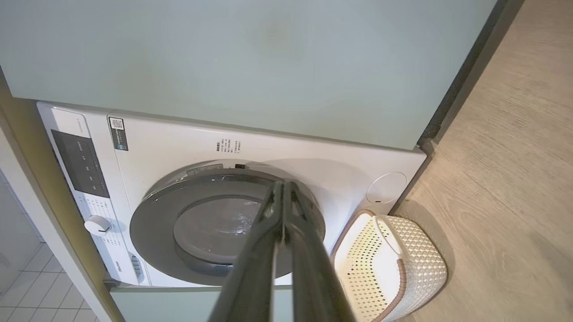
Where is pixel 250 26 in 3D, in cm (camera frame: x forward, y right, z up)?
(32.8, -5.2, 20.3)

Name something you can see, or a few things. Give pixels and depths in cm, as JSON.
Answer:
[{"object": "door", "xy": [156, 223], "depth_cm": 50.6}, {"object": "basket", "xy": [416, 254], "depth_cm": 45.0}]

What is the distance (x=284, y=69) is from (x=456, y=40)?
31.8cm

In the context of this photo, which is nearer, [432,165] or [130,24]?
[130,24]

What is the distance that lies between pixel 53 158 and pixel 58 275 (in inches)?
43.88

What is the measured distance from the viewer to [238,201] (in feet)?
1.70

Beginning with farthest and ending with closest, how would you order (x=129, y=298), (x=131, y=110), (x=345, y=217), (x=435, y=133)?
1. (x=129, y=298)
2. (x=345, y=217)
3. (x=435, y=133)
4. (x=131, y=110)

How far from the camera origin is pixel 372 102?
1.392 ft

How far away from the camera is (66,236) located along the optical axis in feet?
1.60

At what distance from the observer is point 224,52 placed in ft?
1.12

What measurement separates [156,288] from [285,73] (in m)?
0.79

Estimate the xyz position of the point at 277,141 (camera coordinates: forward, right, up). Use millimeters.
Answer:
(439, -15, 37)

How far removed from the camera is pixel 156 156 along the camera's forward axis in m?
0.42

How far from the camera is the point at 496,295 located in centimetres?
36.8

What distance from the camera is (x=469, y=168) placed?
1.476 feet

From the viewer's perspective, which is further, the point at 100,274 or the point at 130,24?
the point at 100,274

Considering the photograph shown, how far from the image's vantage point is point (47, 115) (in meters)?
0.37

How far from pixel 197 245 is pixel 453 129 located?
0.72m
